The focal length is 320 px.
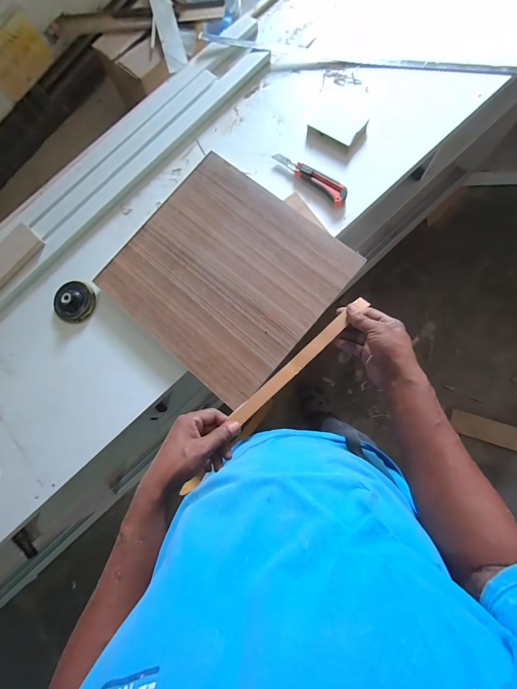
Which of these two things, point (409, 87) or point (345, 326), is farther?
point (409, 87)

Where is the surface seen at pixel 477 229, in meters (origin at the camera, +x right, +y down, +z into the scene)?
(0.998, -0.524, 1.452)

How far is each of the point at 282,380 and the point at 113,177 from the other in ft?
2.112

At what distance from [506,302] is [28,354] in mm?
1751

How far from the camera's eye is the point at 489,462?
3.934 feet

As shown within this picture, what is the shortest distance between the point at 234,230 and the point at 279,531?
0.577 metres

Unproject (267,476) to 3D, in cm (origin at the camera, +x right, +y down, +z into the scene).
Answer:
(0.9, 13.6, 32.7)

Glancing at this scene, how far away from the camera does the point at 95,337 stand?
0.702 m

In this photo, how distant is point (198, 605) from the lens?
8.74 inches

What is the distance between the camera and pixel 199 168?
720 mm

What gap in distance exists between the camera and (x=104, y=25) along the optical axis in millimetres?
1680

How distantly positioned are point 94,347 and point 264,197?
494 mm

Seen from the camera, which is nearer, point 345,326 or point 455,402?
point 345,326

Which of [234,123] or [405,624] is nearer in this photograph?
[405,624]

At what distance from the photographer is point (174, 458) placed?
1.331 ft

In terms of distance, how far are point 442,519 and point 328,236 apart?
51.4 cm

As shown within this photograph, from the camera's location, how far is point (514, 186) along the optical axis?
139.1cm

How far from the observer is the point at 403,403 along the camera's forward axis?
1.368 ft

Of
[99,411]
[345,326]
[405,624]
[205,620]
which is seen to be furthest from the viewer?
[99,411]

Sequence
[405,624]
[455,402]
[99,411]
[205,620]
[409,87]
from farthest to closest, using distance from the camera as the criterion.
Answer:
[455,402], [409,87], [99,411], [205,620], [405,624]

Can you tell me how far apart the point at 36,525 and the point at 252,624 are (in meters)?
0.952

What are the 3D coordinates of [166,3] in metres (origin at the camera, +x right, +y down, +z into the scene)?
(-0.448, -1.655, 1.545)

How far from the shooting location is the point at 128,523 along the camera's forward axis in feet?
1.233
